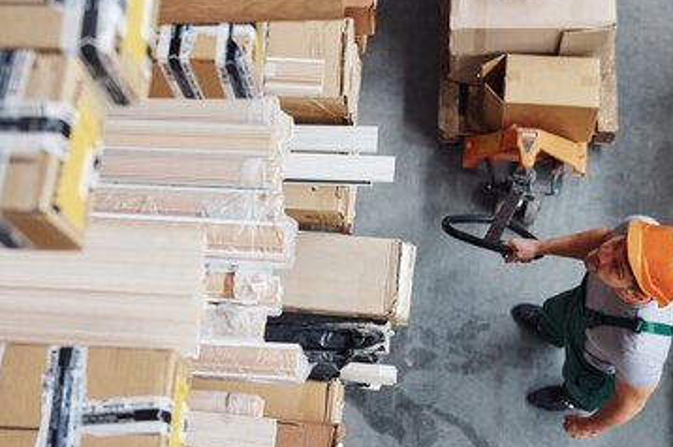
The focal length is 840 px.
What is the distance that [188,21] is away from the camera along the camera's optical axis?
258cm

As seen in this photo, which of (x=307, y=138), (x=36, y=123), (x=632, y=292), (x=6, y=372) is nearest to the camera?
(x=36, y=123)

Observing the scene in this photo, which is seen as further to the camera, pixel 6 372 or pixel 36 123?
pixel 6 372

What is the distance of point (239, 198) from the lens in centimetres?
289

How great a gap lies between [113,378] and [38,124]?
2.80 ft

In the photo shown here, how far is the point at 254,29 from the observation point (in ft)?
8.75

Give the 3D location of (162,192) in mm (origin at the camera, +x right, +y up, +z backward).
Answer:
(-602, 108, -2932)

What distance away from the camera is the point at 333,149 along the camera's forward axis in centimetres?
367

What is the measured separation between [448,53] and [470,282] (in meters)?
1.28

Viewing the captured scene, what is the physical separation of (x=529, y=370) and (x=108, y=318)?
2.55m

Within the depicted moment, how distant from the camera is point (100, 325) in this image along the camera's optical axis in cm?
230

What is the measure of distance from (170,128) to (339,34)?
102 cm

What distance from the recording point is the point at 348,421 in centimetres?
419

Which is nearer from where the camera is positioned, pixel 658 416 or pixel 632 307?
pixel 632 307

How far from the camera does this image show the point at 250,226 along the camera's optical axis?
9.50ft

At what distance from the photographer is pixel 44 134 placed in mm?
1538

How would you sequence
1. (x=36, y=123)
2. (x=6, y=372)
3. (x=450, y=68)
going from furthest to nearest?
(x=450, y=68)
(x=6, y=372)
(x=36, y=123)

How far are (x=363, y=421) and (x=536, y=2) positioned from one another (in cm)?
222

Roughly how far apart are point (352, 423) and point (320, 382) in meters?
0.79

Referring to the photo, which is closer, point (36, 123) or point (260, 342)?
point (36, 123)

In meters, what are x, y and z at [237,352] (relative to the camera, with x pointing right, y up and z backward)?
(-0.37, -0.48, -3.20)

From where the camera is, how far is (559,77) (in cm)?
415

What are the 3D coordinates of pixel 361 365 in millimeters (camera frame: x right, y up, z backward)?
(118, -653, -3911)
